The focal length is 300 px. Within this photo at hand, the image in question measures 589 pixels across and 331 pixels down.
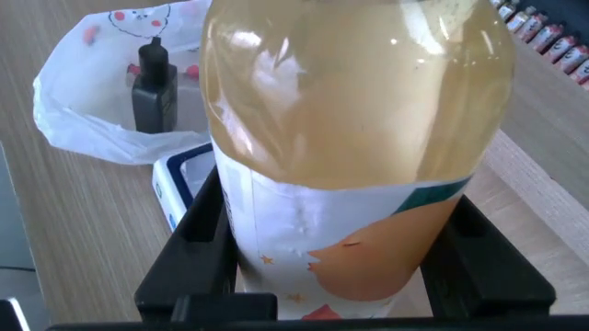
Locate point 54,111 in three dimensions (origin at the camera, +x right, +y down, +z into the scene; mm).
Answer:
(-270, -60, 337)

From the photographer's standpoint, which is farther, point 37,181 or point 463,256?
point 37,181

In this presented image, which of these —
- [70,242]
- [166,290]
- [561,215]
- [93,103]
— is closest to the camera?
[166,290]

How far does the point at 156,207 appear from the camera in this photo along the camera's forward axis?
36.4 cm

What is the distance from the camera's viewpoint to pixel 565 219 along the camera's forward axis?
19.3 cm

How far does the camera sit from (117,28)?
389 millimetres

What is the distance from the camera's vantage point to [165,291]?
0.071 metres

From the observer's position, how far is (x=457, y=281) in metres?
0.077

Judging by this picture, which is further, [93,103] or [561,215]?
[93,103]

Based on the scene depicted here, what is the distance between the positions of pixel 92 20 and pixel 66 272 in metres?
0.296

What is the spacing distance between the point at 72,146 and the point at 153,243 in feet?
0.528

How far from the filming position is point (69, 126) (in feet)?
1.148

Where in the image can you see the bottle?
(354, 157)

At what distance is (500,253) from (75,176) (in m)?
0.415

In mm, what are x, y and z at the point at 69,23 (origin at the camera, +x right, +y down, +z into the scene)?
(-361, -229, 481)

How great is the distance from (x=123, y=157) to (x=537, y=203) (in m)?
0.414

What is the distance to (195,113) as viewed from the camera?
1.502ft

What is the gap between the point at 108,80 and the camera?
0.416m
